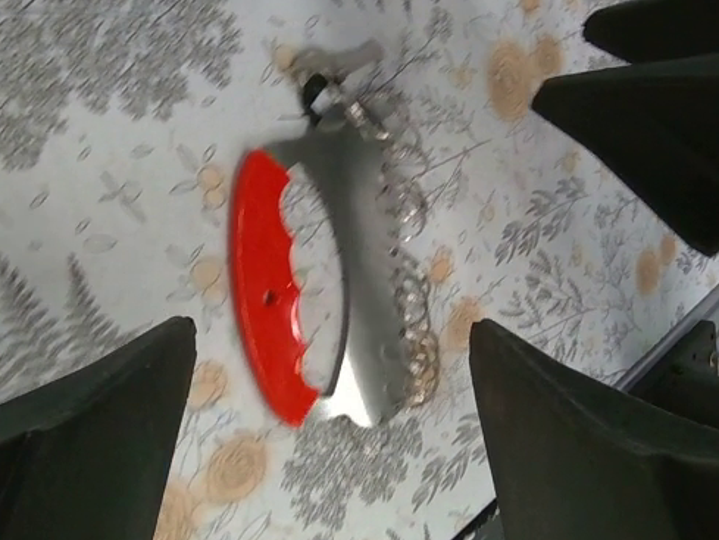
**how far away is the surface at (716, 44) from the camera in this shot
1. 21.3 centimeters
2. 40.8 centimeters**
1

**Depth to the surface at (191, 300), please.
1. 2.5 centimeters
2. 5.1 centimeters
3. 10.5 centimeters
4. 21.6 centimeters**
4

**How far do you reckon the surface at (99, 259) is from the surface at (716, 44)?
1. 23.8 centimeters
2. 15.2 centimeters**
1

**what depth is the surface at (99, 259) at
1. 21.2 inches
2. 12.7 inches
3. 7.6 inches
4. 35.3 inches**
3

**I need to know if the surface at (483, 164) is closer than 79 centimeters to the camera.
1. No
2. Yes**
2

